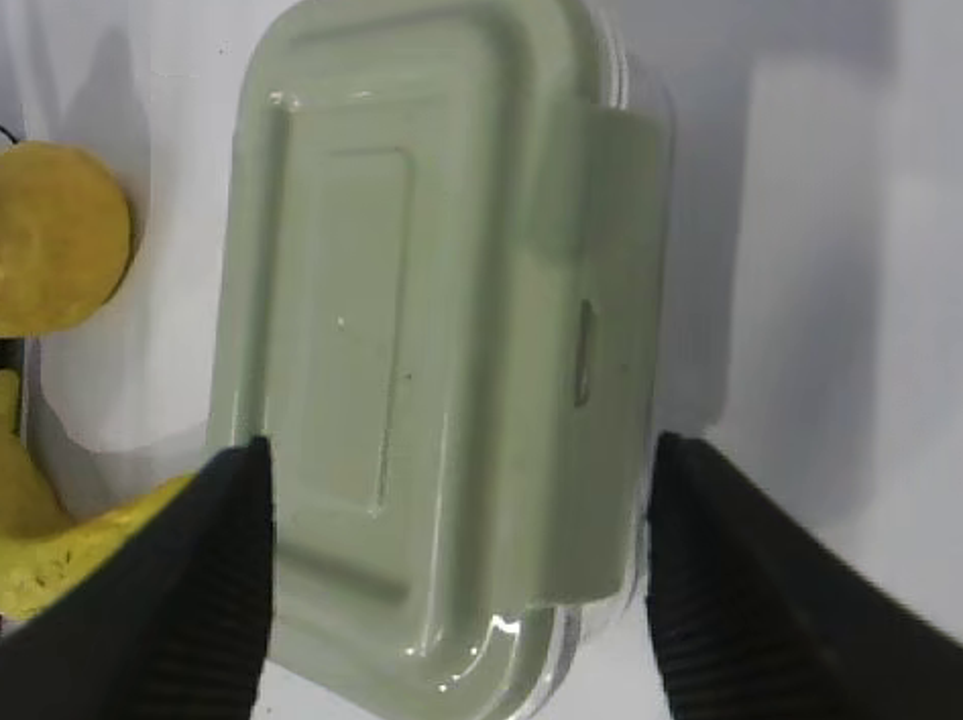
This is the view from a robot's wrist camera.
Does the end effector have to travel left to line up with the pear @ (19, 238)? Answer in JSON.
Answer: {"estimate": true}
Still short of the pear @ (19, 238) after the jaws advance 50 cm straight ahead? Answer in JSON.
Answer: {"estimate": false}
